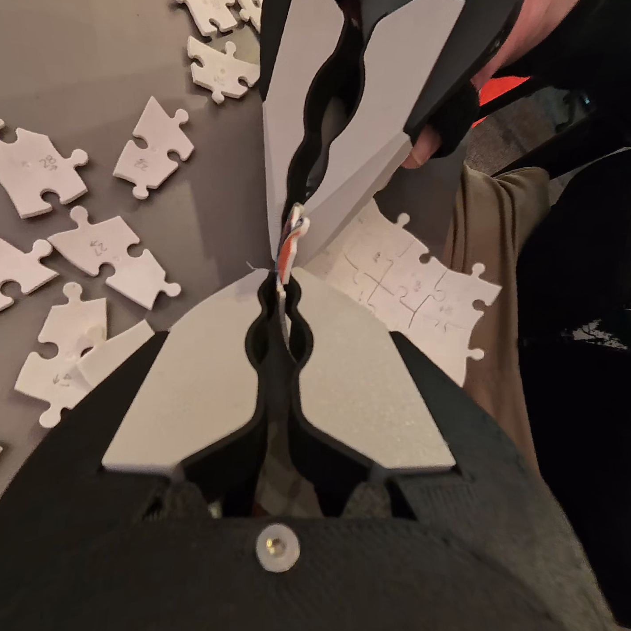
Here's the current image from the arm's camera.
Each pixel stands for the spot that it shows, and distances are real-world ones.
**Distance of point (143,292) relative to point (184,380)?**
6.5cm

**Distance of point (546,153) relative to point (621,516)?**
37.6cm

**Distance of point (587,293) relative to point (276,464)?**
24.0cm

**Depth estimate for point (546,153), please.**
43.4cm

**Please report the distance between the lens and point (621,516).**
23.3cm

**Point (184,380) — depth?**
7.8cm

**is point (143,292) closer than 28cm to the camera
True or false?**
true

